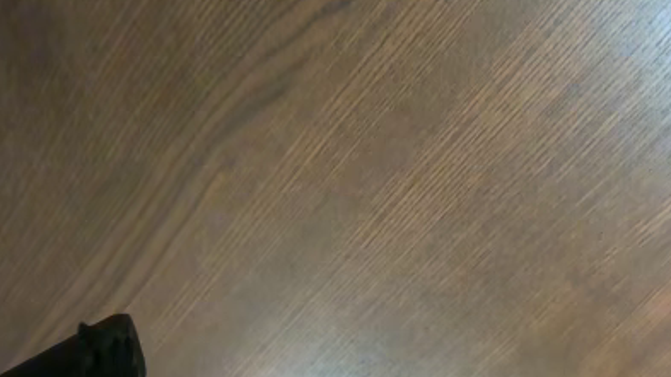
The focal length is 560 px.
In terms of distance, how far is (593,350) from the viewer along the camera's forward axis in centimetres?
30.2

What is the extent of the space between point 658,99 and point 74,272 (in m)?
0.30

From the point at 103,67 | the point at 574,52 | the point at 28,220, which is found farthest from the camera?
the point at 28,220

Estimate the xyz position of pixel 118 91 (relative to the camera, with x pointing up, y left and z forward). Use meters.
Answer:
(0.044, 0.095, 0.256)

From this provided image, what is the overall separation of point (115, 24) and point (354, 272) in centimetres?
15.9

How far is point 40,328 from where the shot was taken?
32.1 centimetres

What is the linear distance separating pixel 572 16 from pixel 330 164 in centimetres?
12.7

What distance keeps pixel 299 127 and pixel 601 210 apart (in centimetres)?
15.3

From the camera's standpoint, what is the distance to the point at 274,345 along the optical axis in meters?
0.32

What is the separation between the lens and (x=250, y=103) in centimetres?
25.3

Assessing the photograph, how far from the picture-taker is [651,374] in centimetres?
30.7

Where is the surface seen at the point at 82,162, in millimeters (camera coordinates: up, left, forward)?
(13, 116, 274)

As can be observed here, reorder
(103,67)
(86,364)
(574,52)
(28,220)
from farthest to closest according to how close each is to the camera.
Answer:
(28,220), (103,67), (574,52), (86,364)

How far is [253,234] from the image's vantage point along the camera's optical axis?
284 mm

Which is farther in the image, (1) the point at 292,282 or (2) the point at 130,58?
(1) the point at 292,282

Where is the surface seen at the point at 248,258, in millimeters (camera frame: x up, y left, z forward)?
(-35, 42, 291)

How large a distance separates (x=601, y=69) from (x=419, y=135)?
3.44 inches

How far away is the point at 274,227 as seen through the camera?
0.28m

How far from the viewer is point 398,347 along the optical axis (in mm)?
310

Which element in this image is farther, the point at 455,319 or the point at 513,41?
the point at 455,319

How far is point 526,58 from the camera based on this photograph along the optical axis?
23.2 cm

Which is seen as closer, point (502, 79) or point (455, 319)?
point (502, 79)
